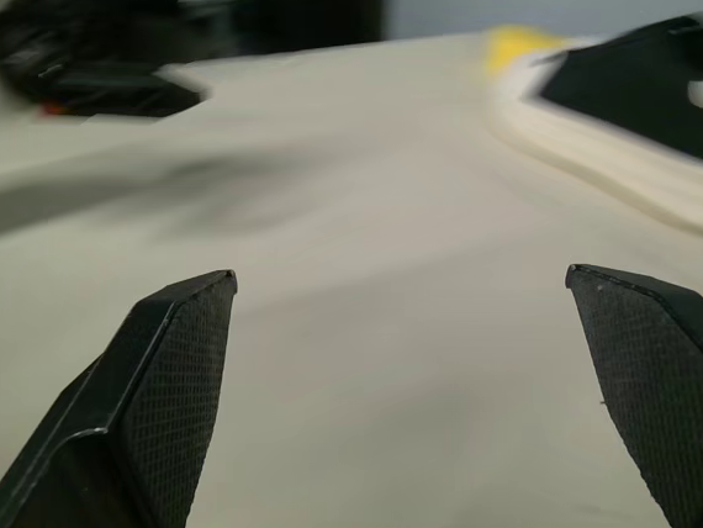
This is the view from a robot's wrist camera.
Prompt: How far into the scene is the spot at pixel (664, 292), counting from the camera? (Unit: inches) Roughly is fine. Answer in a sentence.
Response: By my estimate, the spot at pixel (664, 292) is 3 inches from the camera.

Prompt: Need depth of the spot at pixel (211, 317) from the camera. (Unit: inches) Roughly is fine. Answer in a sentence.
Response: The distance from the camera to the spot at pixel (211, 317) is 3 inches.

Prompt: I need to know if the spot at pixel (164, 350) is closer than 1 inch to the camera.
Response: No.

Prompt: Let me check the distance from the spot at pixel (211, 317) to the spot at pixel (664, 292). (Unit: inches) Roughly is fine. Answer in a sentence.
Response: In the real scene, the spot at pixel (211, 317) and the spot at pixel (664, 292) are separated by 3 inches, point to point.

Prompt: Please give distance of the spot at pixel (659, 421) from the spot at pixel (212, 341). (Unit: inches) Roughly is fine. Answer in a sentence.
Response: Going straight from the spot at pixel (659, 421) to the spot at pixel (212, 341) covers 3 inches.

Prompt: Range to the spot at pixel (676, 300)? (Unit: inches) Roughly is fine. Tell me briefly.
Response: The depth of the spot at pixel (676, 300) is 3 inches.

Prompt: how far is the spot at pixel (164, 350) from the spot at pixel (675, 294) in real life
(Unit: inches) Roughly is fine. Answer in a sentence.
Response: The real-world distance between the spot at pixel (675, 294) and the spot at pixel (164, 350) is approximately 3 inches.

